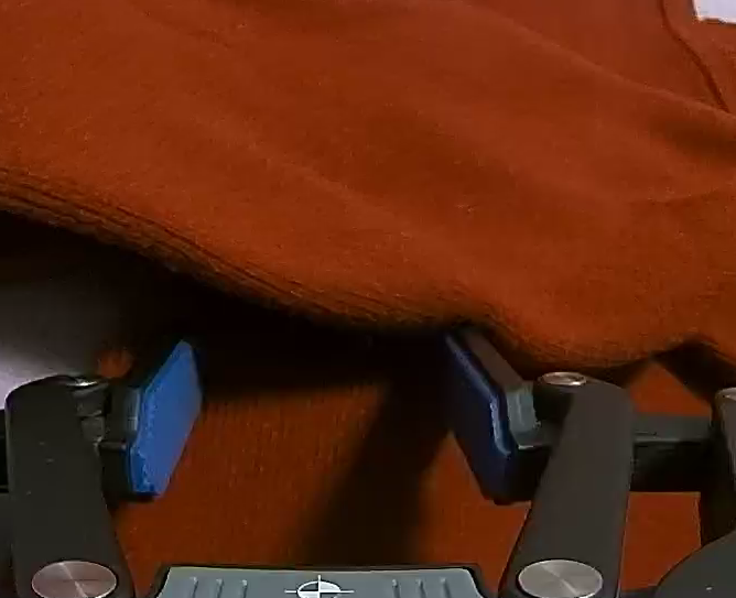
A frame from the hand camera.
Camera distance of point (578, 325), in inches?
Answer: 6.9
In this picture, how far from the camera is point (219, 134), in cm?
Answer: 15.0
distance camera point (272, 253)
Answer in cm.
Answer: 13.6
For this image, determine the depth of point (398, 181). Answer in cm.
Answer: 18.7
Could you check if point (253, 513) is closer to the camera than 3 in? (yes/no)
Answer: no
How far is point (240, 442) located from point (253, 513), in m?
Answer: 0.013
